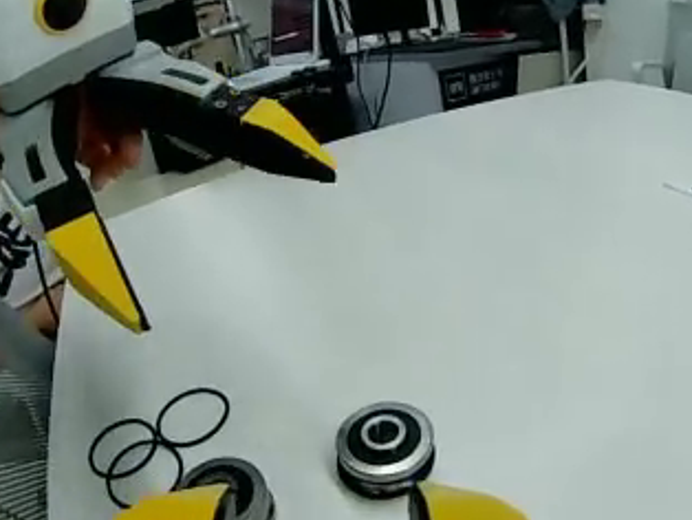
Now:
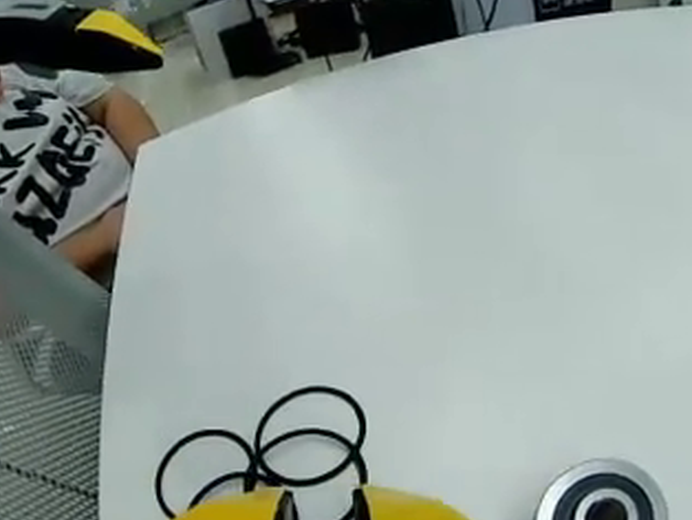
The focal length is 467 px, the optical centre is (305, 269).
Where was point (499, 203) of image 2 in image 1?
[343, 267]
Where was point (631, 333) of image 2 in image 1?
[426, 342]
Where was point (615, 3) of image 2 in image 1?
[521, 86]
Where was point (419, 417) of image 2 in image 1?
[267, 401]
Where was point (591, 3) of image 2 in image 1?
[497, 89]
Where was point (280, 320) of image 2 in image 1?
[180, 351]
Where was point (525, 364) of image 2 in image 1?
[343, 365]
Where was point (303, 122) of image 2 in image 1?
[208, 214]
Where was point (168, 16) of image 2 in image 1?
hidden
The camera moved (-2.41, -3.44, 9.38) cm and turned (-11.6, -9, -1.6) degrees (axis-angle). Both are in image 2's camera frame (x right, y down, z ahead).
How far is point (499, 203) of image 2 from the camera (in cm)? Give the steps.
In image 1: (343, 267)
Lens distortion: too large to triangulate
Depth by eye ≈ 24.8 cm
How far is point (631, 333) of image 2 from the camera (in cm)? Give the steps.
In image 1: (426, 342)
Lens distortion: too large to triangulate
Depth by eye ≈ 15.7 cm
